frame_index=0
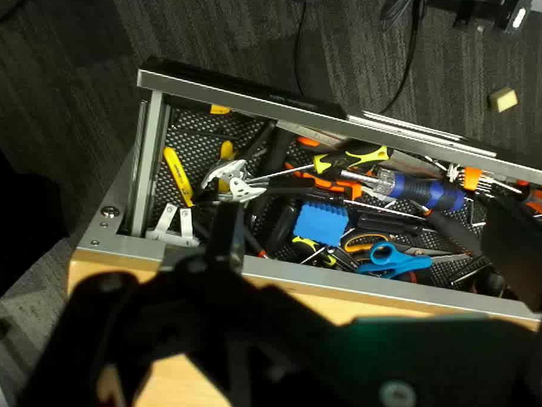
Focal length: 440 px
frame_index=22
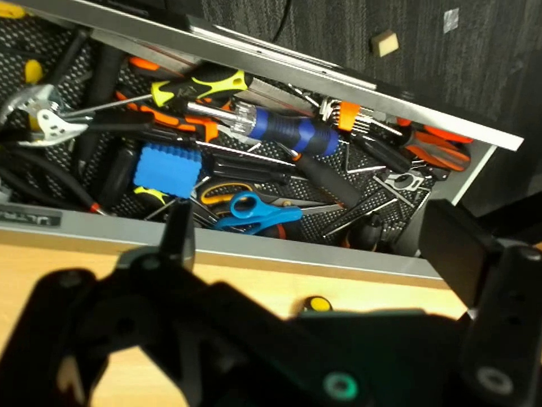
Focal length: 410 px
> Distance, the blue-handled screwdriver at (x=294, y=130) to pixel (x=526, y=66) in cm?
The blue-handled screwdriver at (x=294, y=130) and pixel (x=526, y=66) are 144.8 centimeters apart.
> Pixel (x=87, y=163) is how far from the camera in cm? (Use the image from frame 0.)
Seen from the camera, pixel (x=87, y=163) lies at a depth of 136.1 centimeters.
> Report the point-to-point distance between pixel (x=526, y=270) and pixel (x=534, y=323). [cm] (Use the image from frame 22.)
Taking depth into account, pixel (x=526, y=270) and pixel (x=534, y=323) are 2.4 centimeters apart.
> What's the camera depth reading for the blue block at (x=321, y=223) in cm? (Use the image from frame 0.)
Seen from the camera, the blue block at (x=321, y=223) lies at a depth of 56.7 centimeters.
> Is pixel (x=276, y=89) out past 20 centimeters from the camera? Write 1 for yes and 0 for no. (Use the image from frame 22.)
1
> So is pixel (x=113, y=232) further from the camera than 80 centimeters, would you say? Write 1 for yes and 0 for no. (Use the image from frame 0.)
0
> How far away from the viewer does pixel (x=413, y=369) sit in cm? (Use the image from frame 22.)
The estimated depth of pixel (x=413, y=369) from the camera is 8.2 centimeters.
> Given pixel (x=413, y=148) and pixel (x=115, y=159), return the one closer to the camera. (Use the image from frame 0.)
Depth-wise, of pixel (x=413, y=148) and pixel (x=115, y=159), the nearer is pixel (x=413, y=148).
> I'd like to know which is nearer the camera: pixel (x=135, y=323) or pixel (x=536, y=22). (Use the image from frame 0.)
Checking pixel (x=135, y=323) against pixel (x=536, y=22), the one with less depth is pixel (x=135, y=323).
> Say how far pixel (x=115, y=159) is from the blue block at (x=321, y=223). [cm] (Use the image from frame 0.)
Going straight from pixel (x=115, y=159) to the blue block at (x=321, y=223) covers 96.9 centimeters.
